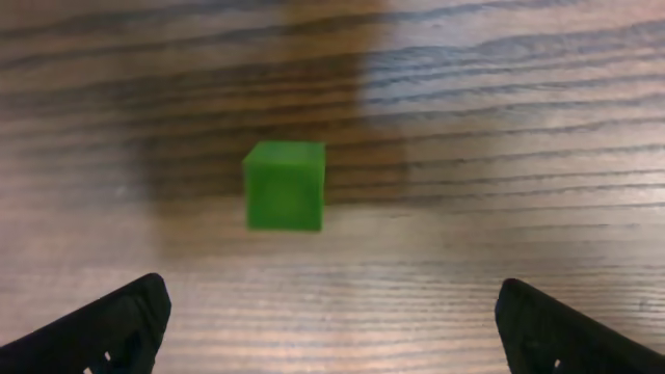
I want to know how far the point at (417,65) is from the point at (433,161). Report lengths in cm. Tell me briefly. Straight-line distance, the point at (417,65) to the point at (433,161): 3.8cm.
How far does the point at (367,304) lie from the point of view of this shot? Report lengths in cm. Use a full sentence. The camera is separated from the point at (367,304) by 16.3cm.
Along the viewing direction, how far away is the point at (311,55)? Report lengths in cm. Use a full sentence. Seen from the camera, the point at (311,55) lies at a depth of 12.2cm.
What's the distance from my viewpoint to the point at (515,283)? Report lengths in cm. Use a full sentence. The point at (515,283) appears at a camera distance of 9.3cm.
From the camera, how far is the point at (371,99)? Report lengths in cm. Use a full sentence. From the lens, the point at (371,99) is about 12.8cm away.
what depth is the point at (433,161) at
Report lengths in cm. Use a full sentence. Seen from the camera, the point at (433,161) lies at a depth of 13.8cm.
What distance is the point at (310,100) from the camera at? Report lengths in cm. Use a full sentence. The point at (310,100) has a depth from the camera of 12.7cm.
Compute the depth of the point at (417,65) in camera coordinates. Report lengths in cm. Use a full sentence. The point at (417,65) is at a depth of 12.4cm.
